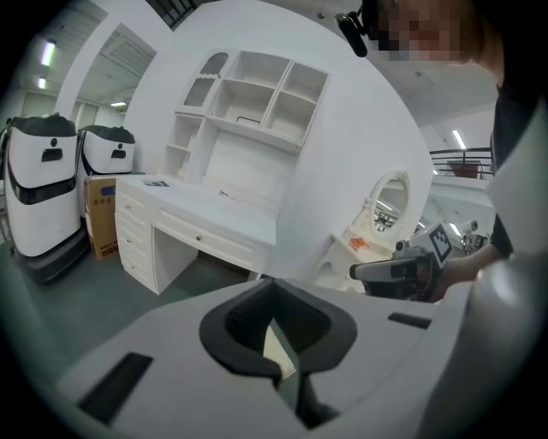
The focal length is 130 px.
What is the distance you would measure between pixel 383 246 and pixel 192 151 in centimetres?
179.3

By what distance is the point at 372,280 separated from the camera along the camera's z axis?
0.462ft

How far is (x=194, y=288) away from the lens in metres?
0.889

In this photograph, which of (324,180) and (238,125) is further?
(324,180)

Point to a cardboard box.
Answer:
[102,224]

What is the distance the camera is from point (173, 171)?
91.1cm

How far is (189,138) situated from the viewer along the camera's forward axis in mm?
912

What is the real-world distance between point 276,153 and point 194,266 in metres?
1.278

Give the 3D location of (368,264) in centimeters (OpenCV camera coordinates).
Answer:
(13.6, 6.7, 15.4)

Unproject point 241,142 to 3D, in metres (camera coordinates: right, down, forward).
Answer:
(-0.254, -0.607, 0.945)

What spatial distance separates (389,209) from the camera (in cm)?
107.4

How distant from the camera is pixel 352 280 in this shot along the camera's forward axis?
758 mm

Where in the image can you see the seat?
(276, 345)

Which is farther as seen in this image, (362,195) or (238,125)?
(362,195)

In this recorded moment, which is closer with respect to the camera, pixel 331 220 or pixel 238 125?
pixel 238 125

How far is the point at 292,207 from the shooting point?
1.070 metres

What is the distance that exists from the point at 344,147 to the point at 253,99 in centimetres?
83.8

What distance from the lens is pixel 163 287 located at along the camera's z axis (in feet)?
2.326

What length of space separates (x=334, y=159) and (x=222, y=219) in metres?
0.977
